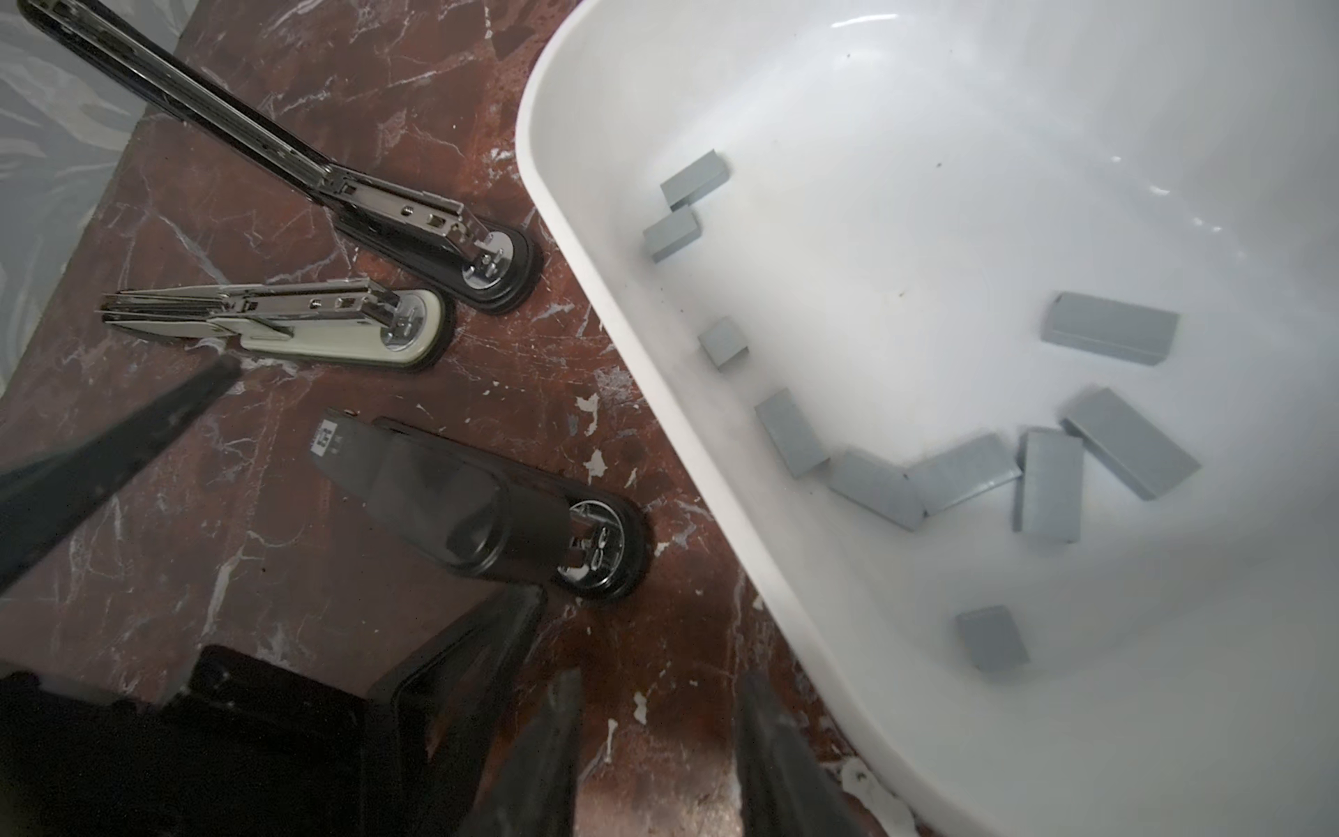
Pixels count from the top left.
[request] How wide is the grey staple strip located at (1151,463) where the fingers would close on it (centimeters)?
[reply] 1.5 centimeters
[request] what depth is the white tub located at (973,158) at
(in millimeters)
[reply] 161 millimeters
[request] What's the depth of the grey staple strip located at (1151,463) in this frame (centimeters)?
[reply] 12.2 centimeters
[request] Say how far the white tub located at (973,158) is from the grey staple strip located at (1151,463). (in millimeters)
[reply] 103 millimeters
